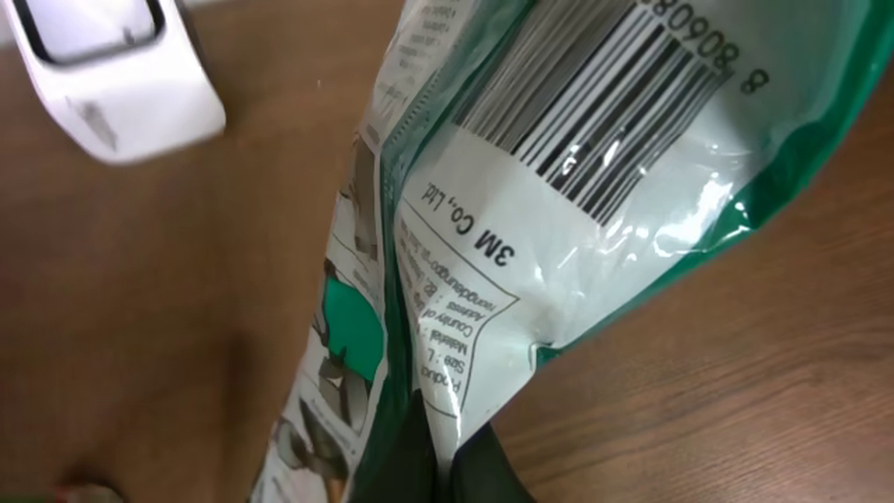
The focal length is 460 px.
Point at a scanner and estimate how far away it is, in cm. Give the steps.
Location: (113, 70)
Opposite edges: (38, 94), (189, 39)
Size in pixels = √((189 - 38)² + (94 - 39)²) = 161 px
Physical size ≈ 8.8 cm
Depth = focal length × physical size / size in pixels = 460 × 8.8 / 161 = 25.1 cm
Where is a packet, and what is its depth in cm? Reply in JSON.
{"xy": [461, 266], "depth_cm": 7.8}
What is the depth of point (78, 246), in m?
0.29
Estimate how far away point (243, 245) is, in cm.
29.1
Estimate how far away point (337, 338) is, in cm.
12.0
